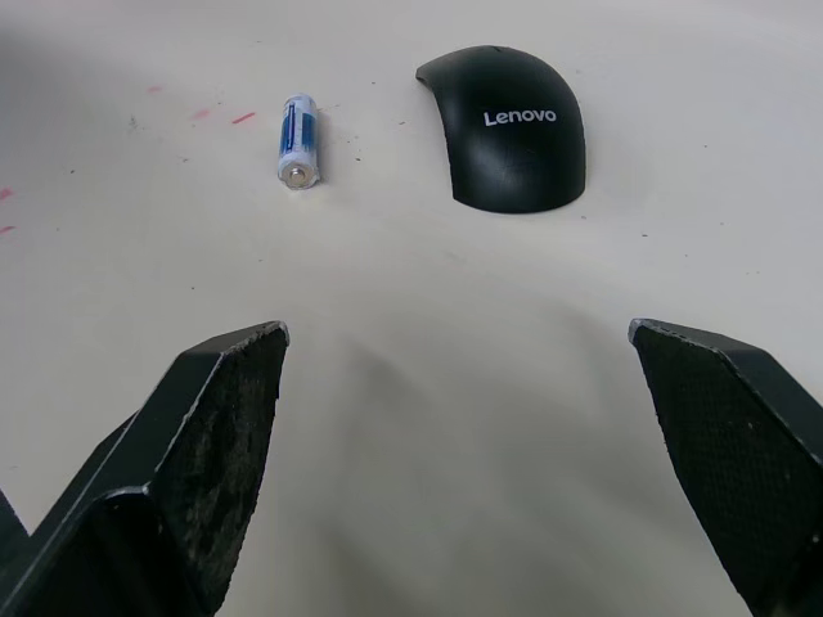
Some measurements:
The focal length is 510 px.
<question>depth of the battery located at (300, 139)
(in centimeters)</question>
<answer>around 18.2 cm</answer>
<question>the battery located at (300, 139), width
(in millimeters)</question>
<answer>around 13 mm</answer>
